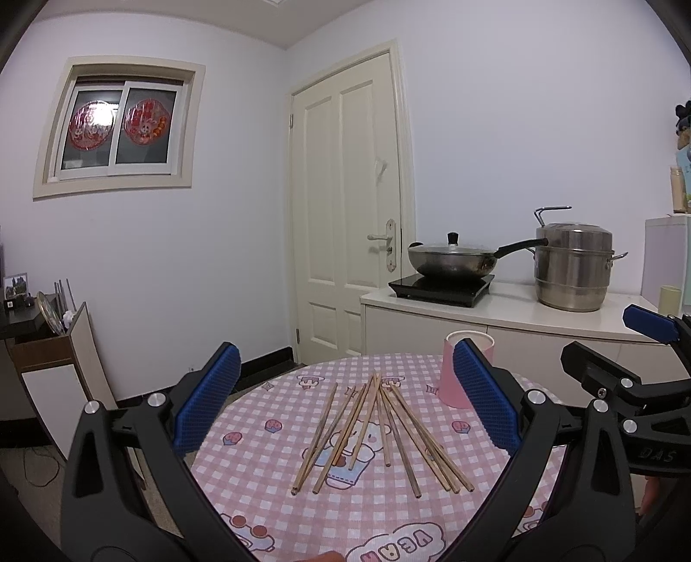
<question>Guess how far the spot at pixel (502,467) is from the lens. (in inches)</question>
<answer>8.4in from the camera.</answer>
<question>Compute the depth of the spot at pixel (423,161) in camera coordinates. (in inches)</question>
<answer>It's roughly 44.6in from the lens.</answer>
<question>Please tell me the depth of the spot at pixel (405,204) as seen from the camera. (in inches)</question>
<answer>Approximately 48.0in.</answer>
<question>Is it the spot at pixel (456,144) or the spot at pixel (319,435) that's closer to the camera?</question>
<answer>It's the spot at pixel (319,435).</answer>
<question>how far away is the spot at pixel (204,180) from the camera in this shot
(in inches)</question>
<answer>Approximately 54.1in.</answer>
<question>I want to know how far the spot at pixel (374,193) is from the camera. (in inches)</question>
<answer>I'd say 52.4in.</answer>
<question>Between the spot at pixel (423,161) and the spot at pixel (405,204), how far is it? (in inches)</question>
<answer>That's roughly 8.8in.</answer>
